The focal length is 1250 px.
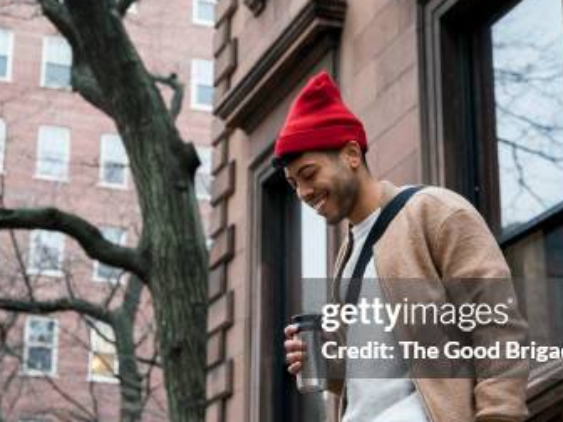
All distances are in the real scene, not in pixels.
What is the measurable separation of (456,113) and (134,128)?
579 cm

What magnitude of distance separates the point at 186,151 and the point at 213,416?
10.6 feet

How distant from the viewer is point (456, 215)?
321 cm

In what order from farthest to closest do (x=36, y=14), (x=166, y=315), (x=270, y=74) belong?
(x=36, y=14) → (x=166, y=315) → (x=270, y=74)

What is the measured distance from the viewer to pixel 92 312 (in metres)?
17.9

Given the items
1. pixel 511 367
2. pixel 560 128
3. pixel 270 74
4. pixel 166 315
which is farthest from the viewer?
pixel 166 315

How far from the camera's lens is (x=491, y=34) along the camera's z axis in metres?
8.50

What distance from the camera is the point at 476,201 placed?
8243mm

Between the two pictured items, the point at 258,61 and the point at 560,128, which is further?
the point at 258,61

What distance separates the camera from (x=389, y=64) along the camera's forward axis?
30.2 feet

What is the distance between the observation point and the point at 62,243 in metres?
37.3

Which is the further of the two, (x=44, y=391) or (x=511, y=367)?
(x=44, y=391)

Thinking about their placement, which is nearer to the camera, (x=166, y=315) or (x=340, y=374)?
(x=340, y=374)

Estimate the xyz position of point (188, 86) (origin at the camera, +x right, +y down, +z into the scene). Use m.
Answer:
(-3.30, -4.43, 44.36)

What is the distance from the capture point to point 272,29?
1164cm

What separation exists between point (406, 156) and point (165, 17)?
3682 centimetres

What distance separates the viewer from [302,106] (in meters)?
3.47

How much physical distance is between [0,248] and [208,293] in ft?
66.2

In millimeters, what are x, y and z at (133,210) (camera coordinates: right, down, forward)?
(-4563, -26, 38364)

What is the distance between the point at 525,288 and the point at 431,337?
450 centimetres

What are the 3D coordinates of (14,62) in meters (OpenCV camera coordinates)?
(-9.32, -5.18, 43.27)

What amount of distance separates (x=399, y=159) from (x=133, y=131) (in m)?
5.32

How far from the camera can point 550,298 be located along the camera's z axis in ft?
23.7
